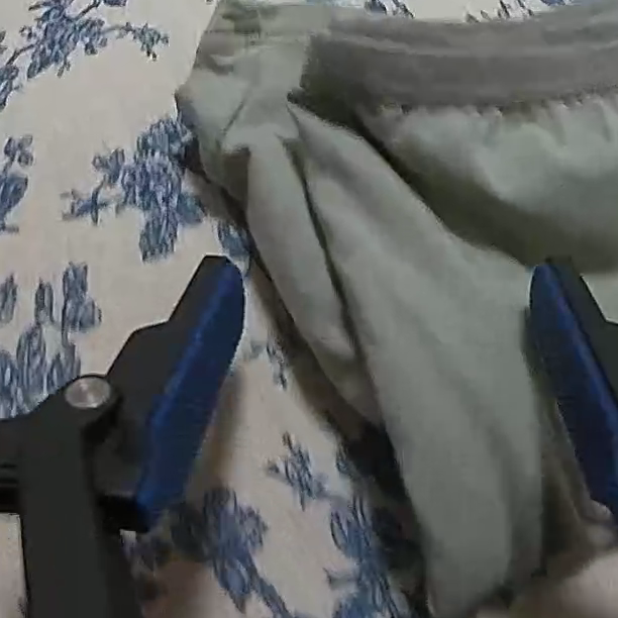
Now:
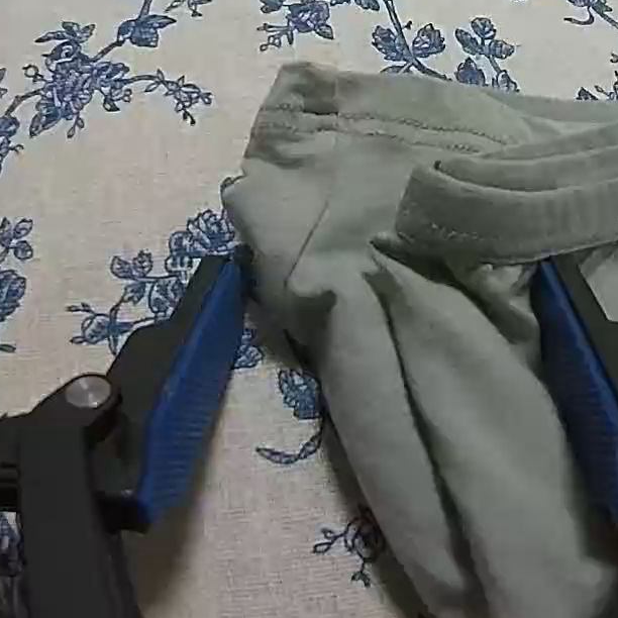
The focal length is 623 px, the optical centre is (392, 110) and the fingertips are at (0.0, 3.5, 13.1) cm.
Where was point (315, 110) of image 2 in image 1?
[243, 30]
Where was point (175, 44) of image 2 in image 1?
[139, 2]
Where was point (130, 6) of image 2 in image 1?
out of view
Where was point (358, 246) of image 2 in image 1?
[270, 123]
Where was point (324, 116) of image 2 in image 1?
[251, 34]
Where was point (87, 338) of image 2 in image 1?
[75, 215]
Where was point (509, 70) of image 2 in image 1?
[407, 3]
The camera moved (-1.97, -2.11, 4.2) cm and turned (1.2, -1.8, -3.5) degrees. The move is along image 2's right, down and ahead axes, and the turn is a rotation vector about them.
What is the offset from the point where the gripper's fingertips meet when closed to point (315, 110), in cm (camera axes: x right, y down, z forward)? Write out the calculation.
Same point in image 1: (243, 30)
Lens distortion: small
With the camera's turn undone = (243, 30) rotated by (-1.2, 1.8, 3.5) degrees = (269, 35)
Disparity in y = 35 - 110 = -75 px
Pixels from centre = 35 - 110 = -75 px
Depth = (focal length × move down - pixels from centre × move ahead) / disparity = (623 × (-2.11) - (-75) × 4.2) / (-75) = (-1314.53 - (-315)) / (-75) = -999.53 / (-75) = 13.3 cm
Right of the camera = (x - centre x) × depth / focal length = (315 - 392) × 13.3 / 623 = -1.6 cm
Down from the camera = (y - centre y) × depth / focal length = (110 - 110) × 13.3 / 623 = 0.0 cm
Offset = (right, down, depth) - fingertips = (-1.6, 0.0, 13.3) - (0.0, 3.5, 13.1) = (-1.6, -3.5, 0.2) cm
Between the fingers? no
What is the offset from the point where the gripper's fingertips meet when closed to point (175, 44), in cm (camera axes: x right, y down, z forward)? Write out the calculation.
Same point in image 1: (139, 2)
Lens distortion: too large to triangulate
Depth by eye ≈ 17.2 cm
Right of the camera ≈ -6.3 cm
Down from the camera ≈ -1.9 cm
Offset = (right, down, depth) - fingertips = (-6.3, -1.9, 17.2) - (0.0, 3.5, 13.1) = (-6.3, -5.4, 4.1) cm
Between the fingers? no
